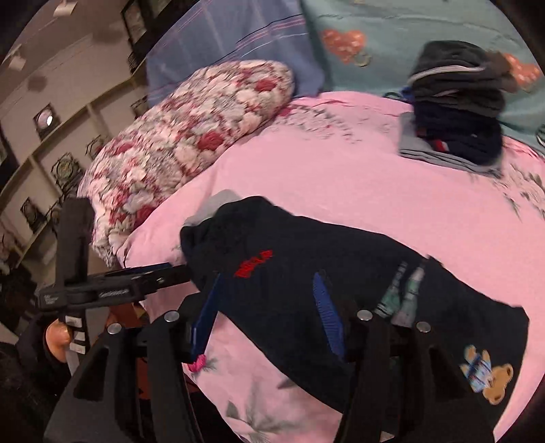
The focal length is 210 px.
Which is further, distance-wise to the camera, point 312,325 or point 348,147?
point 348,147

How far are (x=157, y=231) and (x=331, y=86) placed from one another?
2.260 ft

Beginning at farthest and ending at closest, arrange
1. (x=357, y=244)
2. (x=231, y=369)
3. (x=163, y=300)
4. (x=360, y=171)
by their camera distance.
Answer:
(x=360, y=171)
(x=163, y=300)
(x=357, y=244)
(x=231, y=369)

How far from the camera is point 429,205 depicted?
243 millimetres

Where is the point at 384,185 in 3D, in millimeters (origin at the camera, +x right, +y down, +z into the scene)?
(182, -59, 296)

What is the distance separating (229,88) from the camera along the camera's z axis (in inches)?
21.36

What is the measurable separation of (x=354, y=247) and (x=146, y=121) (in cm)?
73.7

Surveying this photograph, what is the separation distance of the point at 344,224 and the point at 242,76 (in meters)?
0.583

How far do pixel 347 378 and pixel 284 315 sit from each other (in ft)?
0.279

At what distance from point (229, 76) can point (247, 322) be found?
72.6cm

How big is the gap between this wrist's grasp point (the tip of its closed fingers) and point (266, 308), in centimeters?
8.2

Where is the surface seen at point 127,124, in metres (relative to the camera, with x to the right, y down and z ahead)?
(-1.501, -1.038, 1.683)

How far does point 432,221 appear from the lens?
0.735 feet

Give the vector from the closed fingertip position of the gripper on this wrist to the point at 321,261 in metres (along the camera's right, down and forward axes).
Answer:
(0.053, 0.003, 0.083)

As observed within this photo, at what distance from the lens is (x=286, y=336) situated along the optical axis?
0.562 feet

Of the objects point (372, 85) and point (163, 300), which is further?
point (372, 85)

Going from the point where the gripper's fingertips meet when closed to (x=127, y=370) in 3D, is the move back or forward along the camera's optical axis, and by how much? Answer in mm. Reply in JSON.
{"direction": "back", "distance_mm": 84}

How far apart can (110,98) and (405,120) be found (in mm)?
2423

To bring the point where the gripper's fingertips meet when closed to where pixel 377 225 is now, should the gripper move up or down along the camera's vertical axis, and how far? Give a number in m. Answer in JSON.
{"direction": "up", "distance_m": 0.033}

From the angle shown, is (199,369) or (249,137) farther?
(249,137)

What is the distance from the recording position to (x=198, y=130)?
0.471 meters

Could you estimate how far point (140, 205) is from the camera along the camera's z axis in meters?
0.396

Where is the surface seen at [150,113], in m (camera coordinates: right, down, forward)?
(-0.457, -0.417, 0.632)

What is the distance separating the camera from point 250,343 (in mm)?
182

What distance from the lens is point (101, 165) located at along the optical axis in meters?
0.454

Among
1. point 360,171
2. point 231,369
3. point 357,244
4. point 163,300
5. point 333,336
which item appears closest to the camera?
point 333,336

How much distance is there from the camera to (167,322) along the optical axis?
6.9 centimetres
